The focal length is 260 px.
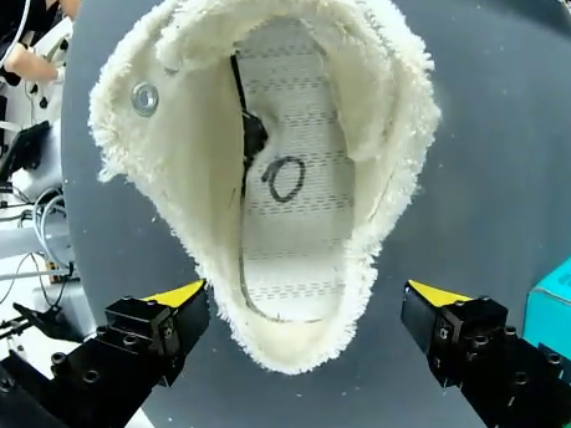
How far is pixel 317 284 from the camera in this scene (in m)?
0.144

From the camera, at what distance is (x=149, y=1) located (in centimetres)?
14.7

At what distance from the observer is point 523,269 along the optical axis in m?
0.151

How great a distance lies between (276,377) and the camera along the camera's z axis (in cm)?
16.4

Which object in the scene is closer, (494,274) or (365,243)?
(365,243)

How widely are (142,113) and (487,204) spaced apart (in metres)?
0.208

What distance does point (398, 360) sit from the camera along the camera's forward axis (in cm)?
16.0

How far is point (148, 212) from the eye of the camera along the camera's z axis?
6.26 inches

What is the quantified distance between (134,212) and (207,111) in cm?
10.3

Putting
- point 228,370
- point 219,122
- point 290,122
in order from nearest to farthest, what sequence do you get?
point 219,122 → point 290,122 → point 228,370

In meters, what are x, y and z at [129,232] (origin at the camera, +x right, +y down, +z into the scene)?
(-0.109, 0.014, 0.161)

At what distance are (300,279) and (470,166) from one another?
0.139m

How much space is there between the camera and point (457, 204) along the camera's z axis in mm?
150

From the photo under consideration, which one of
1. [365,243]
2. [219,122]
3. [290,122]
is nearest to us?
[365,243]

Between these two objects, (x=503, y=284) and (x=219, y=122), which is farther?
(x=503, y=284)

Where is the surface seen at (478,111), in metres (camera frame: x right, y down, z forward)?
(0.141, -0.074, 0.144)

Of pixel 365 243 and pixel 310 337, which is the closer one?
pixel 365 243

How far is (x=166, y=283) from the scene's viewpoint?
0.162 metres

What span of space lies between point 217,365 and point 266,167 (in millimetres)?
144

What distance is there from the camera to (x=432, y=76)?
14.4cm

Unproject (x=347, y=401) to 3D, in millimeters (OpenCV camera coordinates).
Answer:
(44, 148, 163)

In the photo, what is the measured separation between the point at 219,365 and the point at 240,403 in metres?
0.042

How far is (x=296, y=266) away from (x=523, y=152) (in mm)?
202
